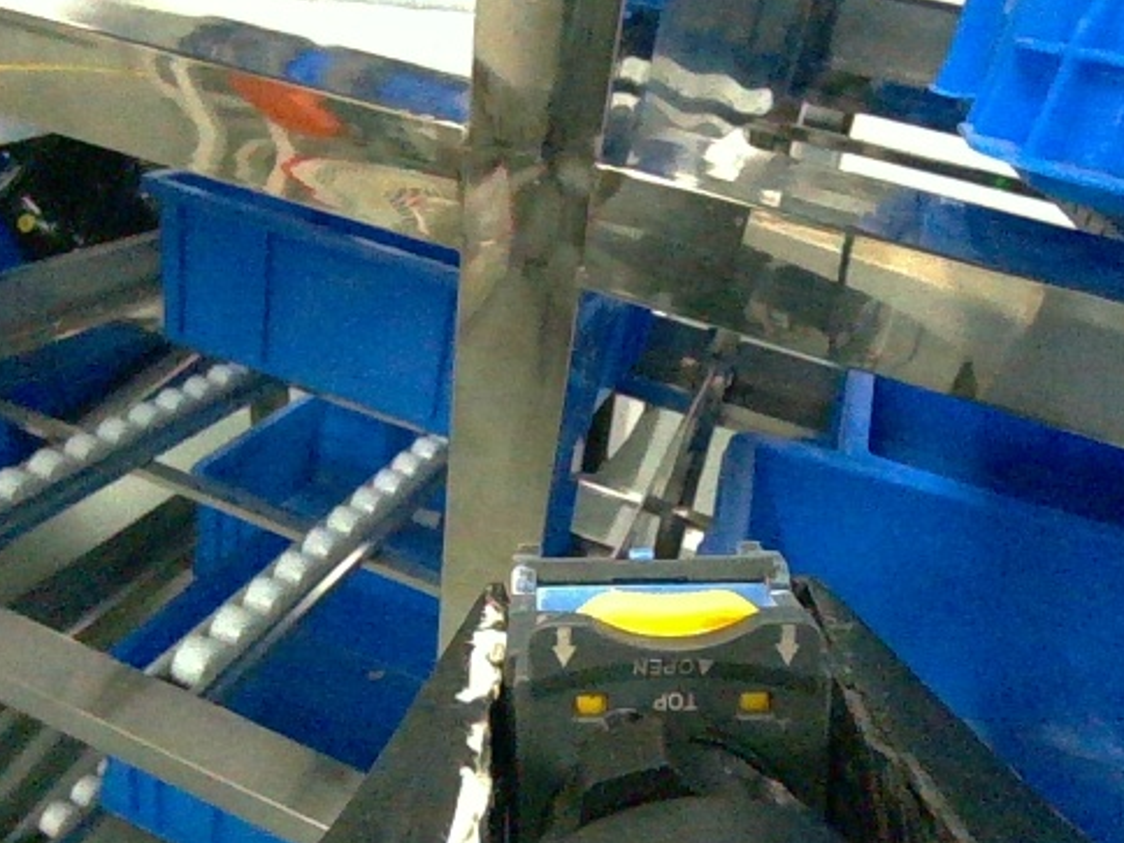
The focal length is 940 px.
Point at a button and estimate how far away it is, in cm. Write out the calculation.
Pixel: (637, 614)
Opposite edges: (584, 614), (753, 614)
Size in the image = 753 - 584 = 169 px
True size ≈ 1.5 cm
Depth = focal length · true size / size in the image = 940 · 1.5 / 169 = 8.3 cm
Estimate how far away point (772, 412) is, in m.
1.15
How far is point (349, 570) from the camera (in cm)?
72.4
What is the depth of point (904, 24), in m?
0.90
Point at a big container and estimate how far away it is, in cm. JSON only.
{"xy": [1122, 45], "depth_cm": 18.5}
